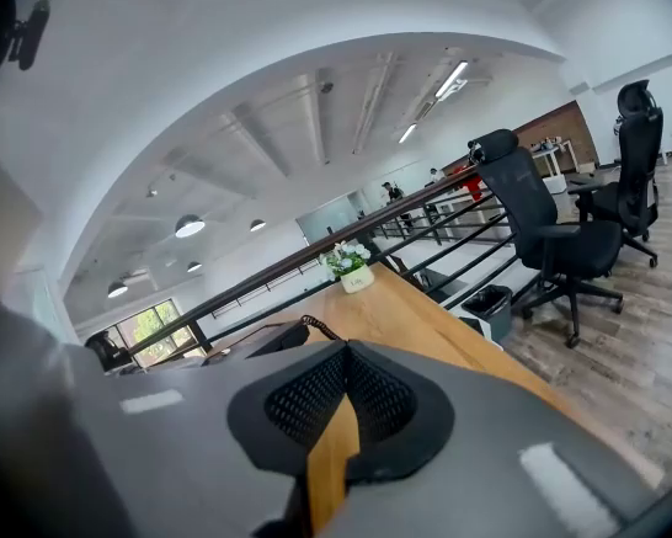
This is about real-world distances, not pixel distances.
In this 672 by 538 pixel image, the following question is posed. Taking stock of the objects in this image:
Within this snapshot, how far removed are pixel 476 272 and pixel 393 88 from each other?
417.0 cm

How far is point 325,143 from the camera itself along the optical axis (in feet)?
15.534

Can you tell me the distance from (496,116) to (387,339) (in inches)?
205.71

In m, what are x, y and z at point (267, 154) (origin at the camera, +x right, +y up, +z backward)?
(-1.762, 2.830, -4.032)

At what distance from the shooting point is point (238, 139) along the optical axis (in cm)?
298.6

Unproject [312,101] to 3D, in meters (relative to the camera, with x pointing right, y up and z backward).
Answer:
(-0.499, 3.092, -2.667)

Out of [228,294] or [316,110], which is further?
[316,110]

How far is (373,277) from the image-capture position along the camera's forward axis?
27.54 inches

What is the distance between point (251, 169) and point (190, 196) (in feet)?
5.715

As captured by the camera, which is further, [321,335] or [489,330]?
[489,330]

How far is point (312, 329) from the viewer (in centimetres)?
57.9

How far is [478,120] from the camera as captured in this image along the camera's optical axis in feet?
9.465

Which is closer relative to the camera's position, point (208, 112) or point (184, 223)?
point (208, 112)

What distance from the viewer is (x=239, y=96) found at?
2.868 ft

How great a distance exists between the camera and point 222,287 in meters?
6.386

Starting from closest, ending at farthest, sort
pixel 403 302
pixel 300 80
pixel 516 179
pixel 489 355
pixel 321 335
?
pixel 489 355, pixel 403 302, pixel 321 335, pixel 516 179, pixel 300 80

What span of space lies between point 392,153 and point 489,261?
574.1 centimetres

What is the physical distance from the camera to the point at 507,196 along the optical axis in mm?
692

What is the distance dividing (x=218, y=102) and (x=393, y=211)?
1.344m

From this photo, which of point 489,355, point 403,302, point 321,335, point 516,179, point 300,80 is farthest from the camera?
point 300,80

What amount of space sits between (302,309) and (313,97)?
3.725 meters

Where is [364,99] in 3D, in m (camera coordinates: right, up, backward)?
(0.598, 3.749, -3.115)

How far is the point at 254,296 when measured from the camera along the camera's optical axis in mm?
6721
